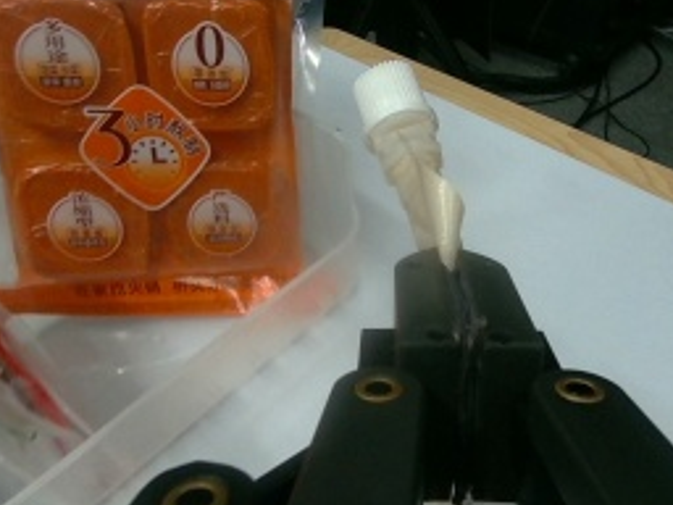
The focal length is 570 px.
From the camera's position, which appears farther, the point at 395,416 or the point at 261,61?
the point at 261,61

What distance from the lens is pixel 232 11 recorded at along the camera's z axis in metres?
0.28

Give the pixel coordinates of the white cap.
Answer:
(385,85)

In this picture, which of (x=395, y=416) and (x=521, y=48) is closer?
(x=395, y=416)

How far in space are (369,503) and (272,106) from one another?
263mm

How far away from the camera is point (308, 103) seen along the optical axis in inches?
12.05

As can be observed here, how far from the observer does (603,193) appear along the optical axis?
36.0 centimetres

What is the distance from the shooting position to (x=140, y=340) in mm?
334

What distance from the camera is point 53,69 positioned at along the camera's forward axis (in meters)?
0.28

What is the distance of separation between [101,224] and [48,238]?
0.03 meters

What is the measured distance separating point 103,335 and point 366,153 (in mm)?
216

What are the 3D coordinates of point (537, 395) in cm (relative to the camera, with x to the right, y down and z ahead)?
(2.6, 1.8, 7.0)

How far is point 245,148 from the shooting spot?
0.30 metres

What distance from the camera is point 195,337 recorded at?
1.087ft

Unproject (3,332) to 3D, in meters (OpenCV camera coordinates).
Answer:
(-0.130, 0.032, 0.236)

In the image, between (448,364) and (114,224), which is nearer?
(448,364)

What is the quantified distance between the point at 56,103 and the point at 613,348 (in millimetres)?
300

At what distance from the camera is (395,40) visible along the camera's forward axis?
156.2 centimetres
